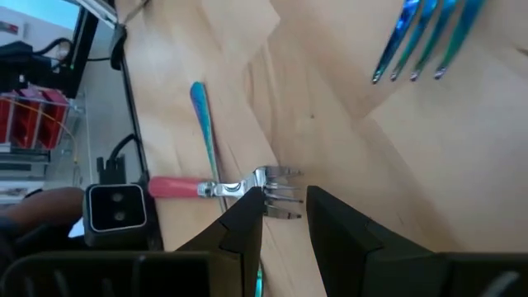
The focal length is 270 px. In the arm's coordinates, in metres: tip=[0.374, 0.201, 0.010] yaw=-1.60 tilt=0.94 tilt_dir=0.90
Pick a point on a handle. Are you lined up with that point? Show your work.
Handle: pixel (166, 186)
Where the gripper would land if lowered straight down: (314, 194)
Gap right in the picture: about -0.137 m
Gap up in the picture: about 0.003 m
Picture right, in the arm's axes = (cos(yaw), sin(yaw)) = (cos(-1.60), sin(-1.60)) = (-0.029, -1.000)
Picture up, in the arm's axes = (-sin(yaw), cos(yaw)) = (1.000, -0.029)
Move = gap right * picture right + gap up * picture up = -0.137 * (-0.029, -1.000) + 0.003 * (1.000, -0.029) = (0.007, 0.137) m
Target = tip + move = (0.374, 0.201) + (0.007, 0.137) = (0.381, 0.338) m
Distance to move = sqrt(0.007^2 + 0.137^2) = 0.137 m
Lined up (within 0.02 m)? 0.137 >= 0.02, so no
